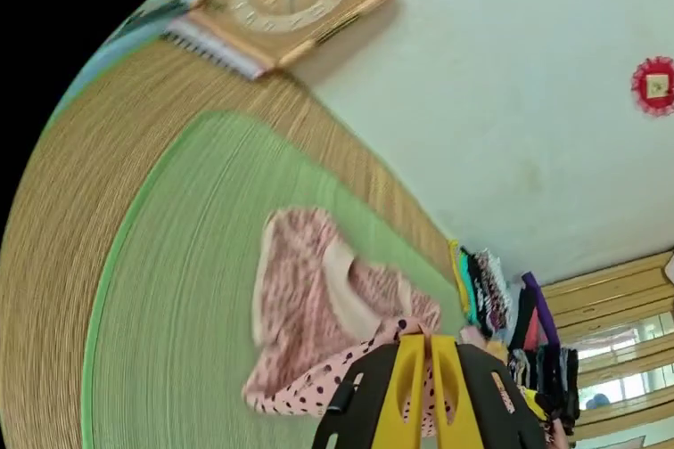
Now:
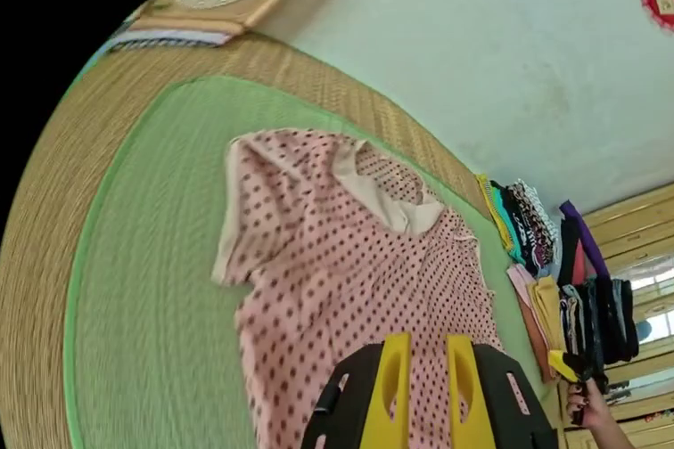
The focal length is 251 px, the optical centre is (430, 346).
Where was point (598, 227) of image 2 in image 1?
[556, 298]
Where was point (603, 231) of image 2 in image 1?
[560, 301]
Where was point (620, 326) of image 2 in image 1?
[563, 391]
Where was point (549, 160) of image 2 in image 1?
[517, 234]
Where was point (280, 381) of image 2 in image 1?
moved
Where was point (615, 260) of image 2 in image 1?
[569, 329]
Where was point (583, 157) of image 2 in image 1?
[549, 233]
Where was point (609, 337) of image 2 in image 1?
[553, 400]
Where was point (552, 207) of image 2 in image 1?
[514, 276]
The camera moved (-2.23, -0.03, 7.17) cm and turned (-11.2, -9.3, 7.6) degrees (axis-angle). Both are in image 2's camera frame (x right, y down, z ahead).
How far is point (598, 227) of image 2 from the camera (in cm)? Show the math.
In image 1: (556, 298)
Lens distortion: too large to triangulate
Depth ≈ 150.9 cm
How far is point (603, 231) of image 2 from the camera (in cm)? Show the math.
In image 1: (560, 301)
Lens distortion: too large to triangulate
Depth ≈ 149.0 cm
